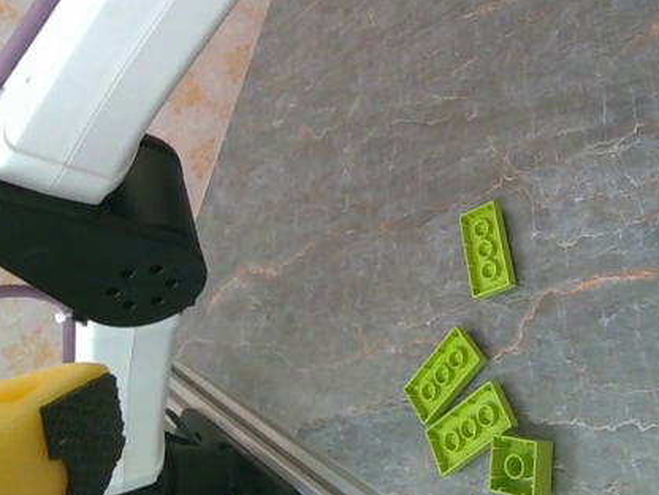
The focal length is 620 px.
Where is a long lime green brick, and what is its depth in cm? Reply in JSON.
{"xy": [457, 360], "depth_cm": 43.0}
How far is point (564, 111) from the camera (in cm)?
44.8
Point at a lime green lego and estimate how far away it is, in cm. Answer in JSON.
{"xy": [482, 418], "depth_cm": 40.2}
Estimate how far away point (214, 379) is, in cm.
62.7
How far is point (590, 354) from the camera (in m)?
0.38
